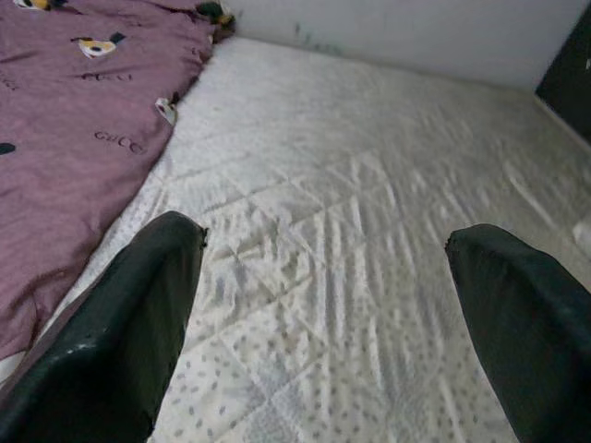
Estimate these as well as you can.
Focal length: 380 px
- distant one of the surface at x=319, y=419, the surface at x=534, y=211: The surface at x=534, y=211.
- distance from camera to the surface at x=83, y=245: 49.4 cm.
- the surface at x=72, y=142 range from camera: 64.4 cm.
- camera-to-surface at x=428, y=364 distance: 47.8 cm.
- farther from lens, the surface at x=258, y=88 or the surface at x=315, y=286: The surface at x=258, y=88.
